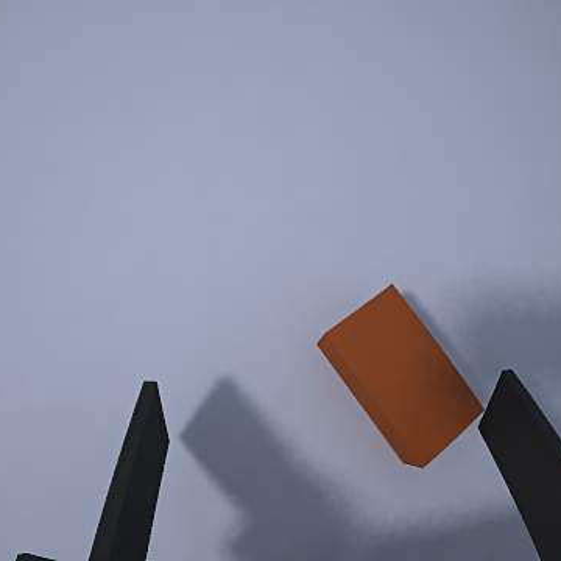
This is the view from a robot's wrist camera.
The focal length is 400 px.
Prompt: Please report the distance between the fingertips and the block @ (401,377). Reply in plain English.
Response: Around 1.9 cm, I'd say.

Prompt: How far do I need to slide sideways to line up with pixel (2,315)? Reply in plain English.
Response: That's 10.7 cm left.

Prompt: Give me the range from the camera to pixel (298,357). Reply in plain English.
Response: 11.4 cm or so.

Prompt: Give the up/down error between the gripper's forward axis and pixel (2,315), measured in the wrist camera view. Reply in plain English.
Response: Around 0.9 cm up, I think.

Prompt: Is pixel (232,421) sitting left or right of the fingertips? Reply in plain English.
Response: The answer is left.

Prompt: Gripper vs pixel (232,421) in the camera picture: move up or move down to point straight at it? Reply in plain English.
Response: Needs to go down.

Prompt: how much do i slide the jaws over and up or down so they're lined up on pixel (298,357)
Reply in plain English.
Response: 0.9 cm left and 0.1 cm up, then it's aligned.

